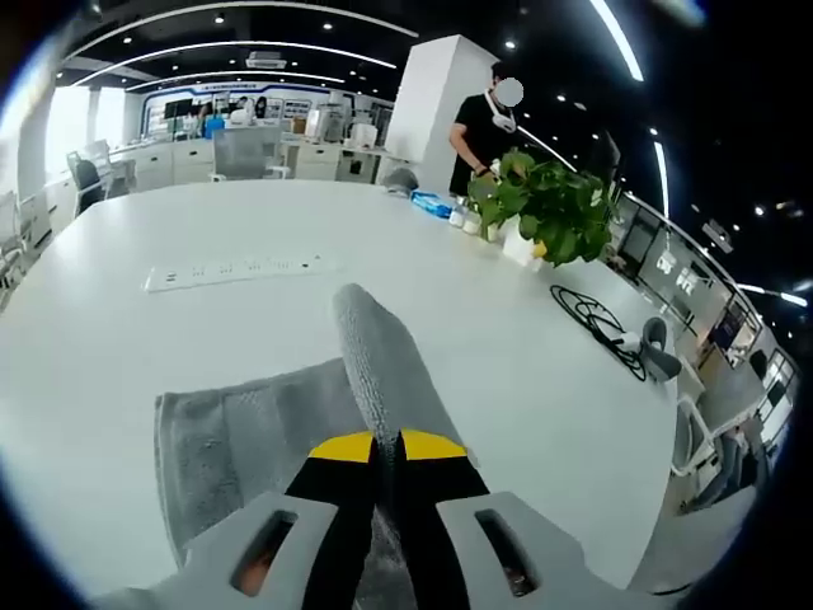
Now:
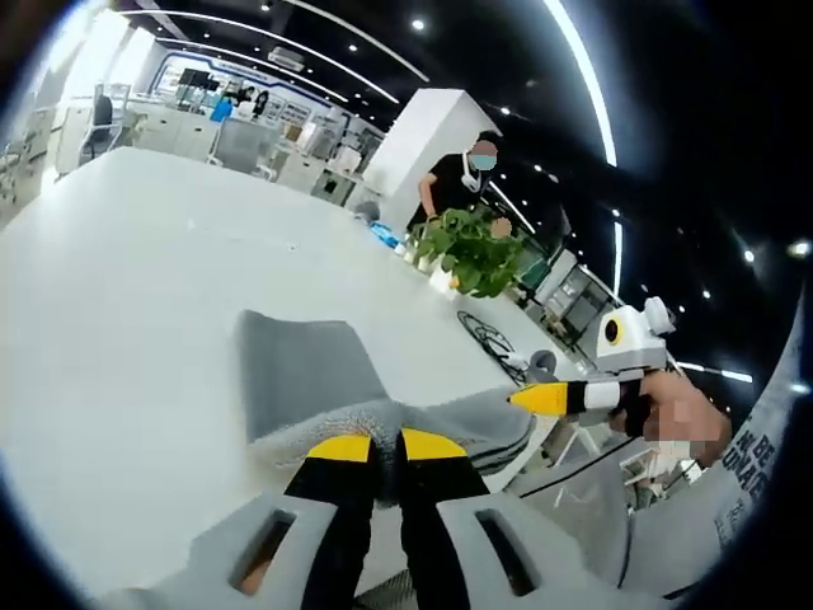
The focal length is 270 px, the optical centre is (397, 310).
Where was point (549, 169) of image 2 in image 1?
[573, 97]
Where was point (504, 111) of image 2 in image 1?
[509, 45]
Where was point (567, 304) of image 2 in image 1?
[621, 235]
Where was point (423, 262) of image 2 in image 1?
[492, 230]
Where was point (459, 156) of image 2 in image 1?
[481, 97]
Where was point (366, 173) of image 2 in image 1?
[387, 144]
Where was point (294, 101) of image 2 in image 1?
[290, 97]
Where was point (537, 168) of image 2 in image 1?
[561, 98]
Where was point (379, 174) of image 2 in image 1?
[400, 141]
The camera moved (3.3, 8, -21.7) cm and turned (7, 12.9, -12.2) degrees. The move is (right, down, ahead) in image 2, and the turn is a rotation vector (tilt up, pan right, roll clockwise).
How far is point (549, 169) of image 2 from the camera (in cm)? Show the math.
Match in image 1: (573, 97)
Lens distortion: too large to triangulate
Estimated depth ≈ 361.9 cm
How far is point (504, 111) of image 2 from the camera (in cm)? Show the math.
Match in image 1: (509, 45)
Lens distortion: too large to triangulate
Estimated depth ≈ 300.1 cm
